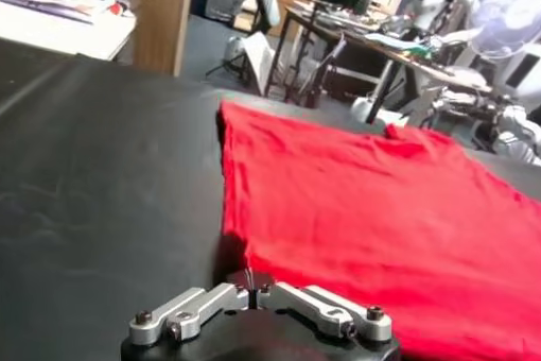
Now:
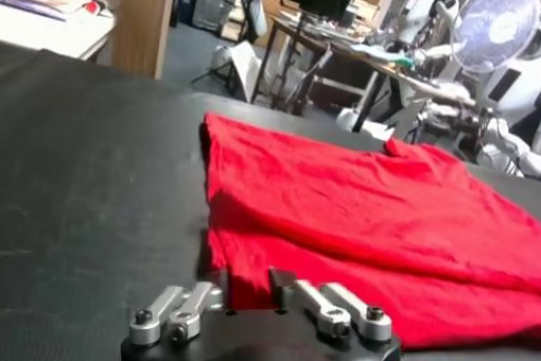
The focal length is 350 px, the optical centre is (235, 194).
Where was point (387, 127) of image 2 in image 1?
[402, 116]
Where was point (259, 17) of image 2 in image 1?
[272, 7]
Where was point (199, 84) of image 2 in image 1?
[213, 76]
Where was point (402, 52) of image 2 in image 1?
[417, 39]
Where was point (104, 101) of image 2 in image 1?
[136, 100]
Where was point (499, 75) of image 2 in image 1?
[517, 61]
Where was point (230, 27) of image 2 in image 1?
[243, 17]
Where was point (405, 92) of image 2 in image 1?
[420, 81]
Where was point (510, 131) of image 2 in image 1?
[528, 117]
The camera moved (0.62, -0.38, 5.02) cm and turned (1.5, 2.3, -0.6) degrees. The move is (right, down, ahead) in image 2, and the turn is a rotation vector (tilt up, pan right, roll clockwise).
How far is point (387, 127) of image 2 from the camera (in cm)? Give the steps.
In image 1: (402, 116)
Lens distortion: small
With the camera's turn undone = (402, 116) rotated by (-1.5, -2.3, 0.6) degrees = (385, 129)
Disparity in x = 385 - 387 = -2 px, too small to triangulate
Depth by eye ~ 282.9 cm
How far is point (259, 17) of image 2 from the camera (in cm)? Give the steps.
In image 1: (272, 7)
Lens distortion: small
With the camera's turn undone = (272, 7) rotated by (-1.5, -2.3, 0.6) degrees = (259, 20)
Disparity in y = 20 - 17 = 3 px, too small to triangulate
Depth by eye ~ 350.0 cm
